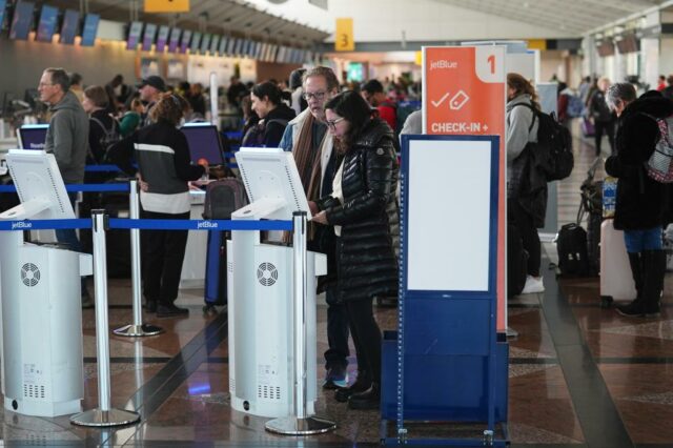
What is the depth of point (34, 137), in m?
9.102
